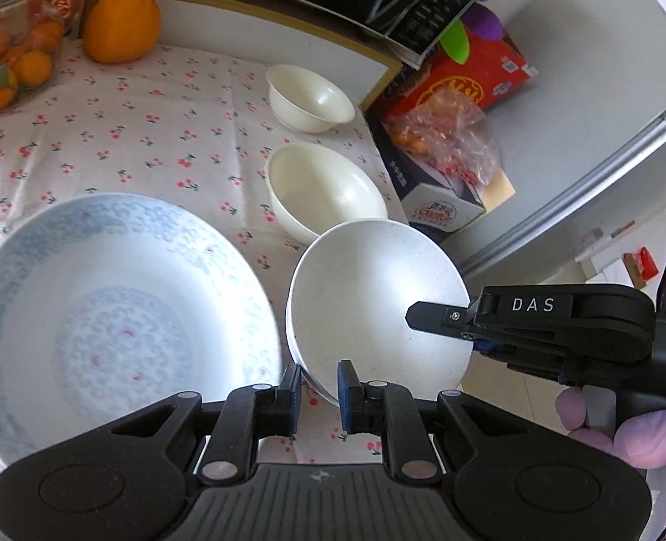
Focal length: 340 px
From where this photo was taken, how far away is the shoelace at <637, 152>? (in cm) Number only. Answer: Not in the image
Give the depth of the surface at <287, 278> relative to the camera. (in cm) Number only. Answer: 25.7
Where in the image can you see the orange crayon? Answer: Not visible
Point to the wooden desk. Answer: Wooden desk not visible
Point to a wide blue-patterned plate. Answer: <112, 320>
